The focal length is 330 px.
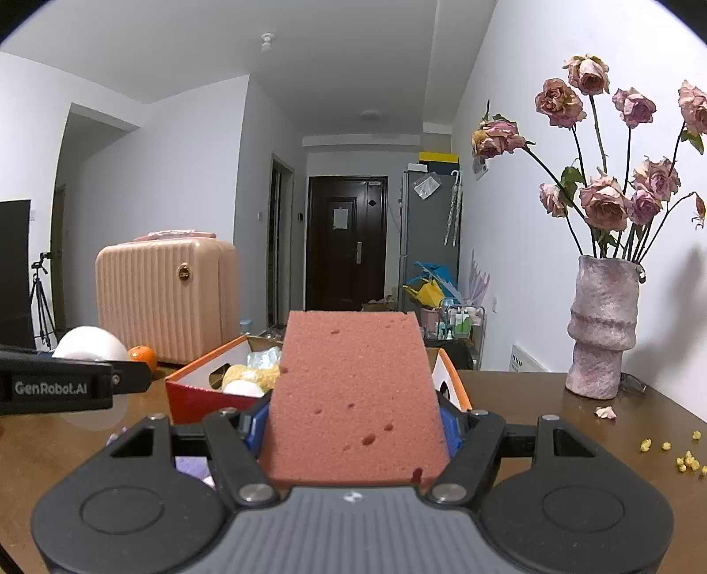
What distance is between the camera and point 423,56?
6.810 ft

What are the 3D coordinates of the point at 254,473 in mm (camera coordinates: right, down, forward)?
(-21, 33, 63)

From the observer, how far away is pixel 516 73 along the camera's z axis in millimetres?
1148

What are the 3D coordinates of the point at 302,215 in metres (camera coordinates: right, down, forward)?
(-0.764, -1.516, 4.646)

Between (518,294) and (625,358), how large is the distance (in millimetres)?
886

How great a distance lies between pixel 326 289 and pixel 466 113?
324.4 centimetres

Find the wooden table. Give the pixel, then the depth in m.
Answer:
(530, 398), 0.474 m

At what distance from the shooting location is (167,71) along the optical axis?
201.0cm

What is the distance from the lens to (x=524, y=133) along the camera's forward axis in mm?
1219

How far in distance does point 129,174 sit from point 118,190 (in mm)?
226

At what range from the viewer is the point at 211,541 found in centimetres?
4.0

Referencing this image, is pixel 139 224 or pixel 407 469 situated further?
pixel 139 224

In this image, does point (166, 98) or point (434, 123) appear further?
point (434, 123)

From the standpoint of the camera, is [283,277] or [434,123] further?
[283,277]

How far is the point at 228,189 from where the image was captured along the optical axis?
8.540 ft

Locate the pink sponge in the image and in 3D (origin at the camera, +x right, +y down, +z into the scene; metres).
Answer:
[354, 393], at (0.000, 0.029, 0.123)

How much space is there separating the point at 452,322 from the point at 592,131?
143.5 centimetres

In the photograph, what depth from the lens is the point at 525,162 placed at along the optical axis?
1255mm

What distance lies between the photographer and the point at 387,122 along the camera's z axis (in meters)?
3.690
